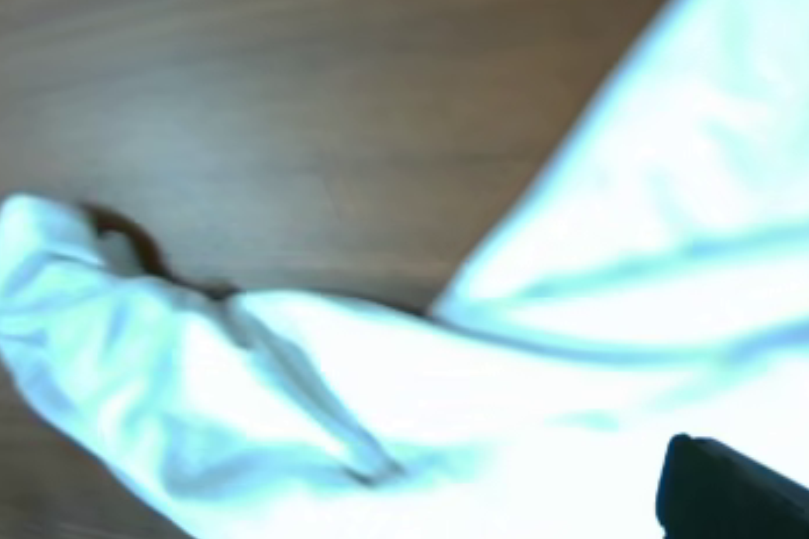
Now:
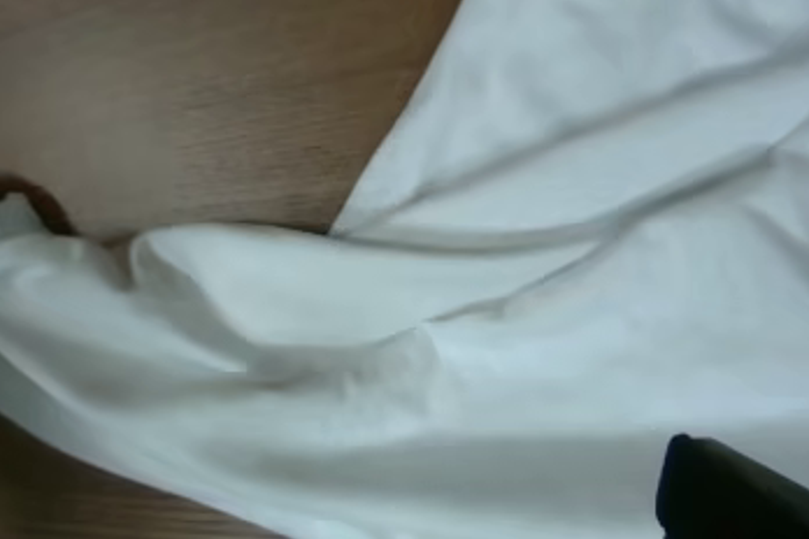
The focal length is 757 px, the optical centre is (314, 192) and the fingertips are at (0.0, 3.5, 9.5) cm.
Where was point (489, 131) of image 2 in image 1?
[612, 237]
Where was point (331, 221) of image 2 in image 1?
[430, 304]
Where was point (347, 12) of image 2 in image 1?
[471, 99]
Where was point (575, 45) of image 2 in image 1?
[711, 163]
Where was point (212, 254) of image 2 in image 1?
[318, 325]
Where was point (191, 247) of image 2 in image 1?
[298, 315]
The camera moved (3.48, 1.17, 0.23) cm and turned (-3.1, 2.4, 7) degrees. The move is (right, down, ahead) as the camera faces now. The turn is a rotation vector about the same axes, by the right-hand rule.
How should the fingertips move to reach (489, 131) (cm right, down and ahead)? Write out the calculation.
Match in image 1: (612, 237)
Lens distortion: small
With the camera's turn undone = (612, 237) rotated by (3.1, -2.4, -7) degrees = (577, 162)
Parallax in x = 577 - 489 = 88 px
Pixels from centre = 577 - 314 = 263 px
Depth = (focal length × move right - pixels from centre × move ahead) / parallax = (757 × 3.48 - 263 × 0.23) / 88 = (2634.36 - 60.49) / 88 = 2573.87 / 88 = 29.2 cm
Right of the camera = (x - centre x) × depth / focal length = (489 - 314) × 29.2 / 757 = 6.8 cm
Down from the camera = (y - centre y) × depth / focal length = (131 - 192) × 29.2 / 757 = -2.4 cm
From the fingertips = (right, down, depth) - fingertips = (6.8, -2.4, 29.2) - (0.0, 3.5, 9.5) = (6.8, -5.9, 19.7) cm
If I closed now, would that point be between the fingertips? no
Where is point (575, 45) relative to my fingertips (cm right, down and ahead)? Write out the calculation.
Match in image 1: (711, 163)
Lens distortion: small
With the camera's turn undone = (711, 163) rotated by (3.1, -2.4, -7) degrees = (665, 77)
Parallax in x = 665 - 575 = 90 px
Pixels from centre = 665 - 314 = 351 px
Depth = (focal length × move right - pixels from centre × move ahead) / parallax = (757 × 3.48 - 351 × 0.23) / 90 = (2634.36 - 80.73) / 90 = 2553.63 / 90 = 28.4 cm
Right of the camera = (x - centre x) × depth / focal length = (575 - 314) × 28.4 / 757 = 9.8 cm
Down from the camera = (y - centre y) × depth / focal length = (45 - 192) × 28.4 / 757 = -5.5 cm
From the fingertips = (right, down, depth) - fingertips = (9.8, -5.5, 28.4) - (0.0, 3.5, 9.5) = (9.8, -9.0, 18.9) cm
If I closed now, would that point be between the fingertips? no
